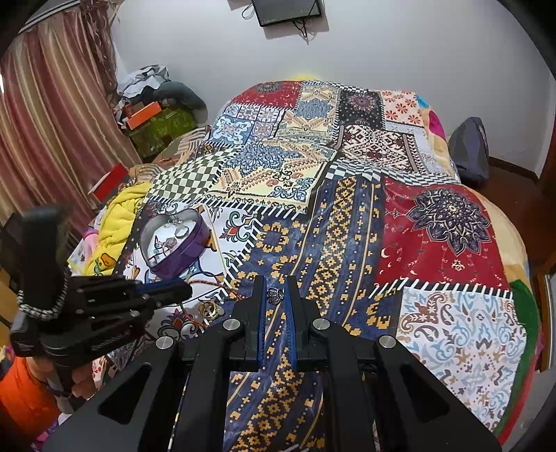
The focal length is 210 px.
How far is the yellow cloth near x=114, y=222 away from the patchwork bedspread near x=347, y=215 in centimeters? 58.2
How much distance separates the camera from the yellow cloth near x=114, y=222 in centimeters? 48.5
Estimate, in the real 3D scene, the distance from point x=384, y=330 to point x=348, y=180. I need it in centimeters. 18.6
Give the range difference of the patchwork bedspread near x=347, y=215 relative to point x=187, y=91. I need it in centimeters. -107.8
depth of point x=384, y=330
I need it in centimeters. 12.4
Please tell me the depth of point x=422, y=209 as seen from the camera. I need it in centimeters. 20.2
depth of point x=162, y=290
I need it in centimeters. 18.6
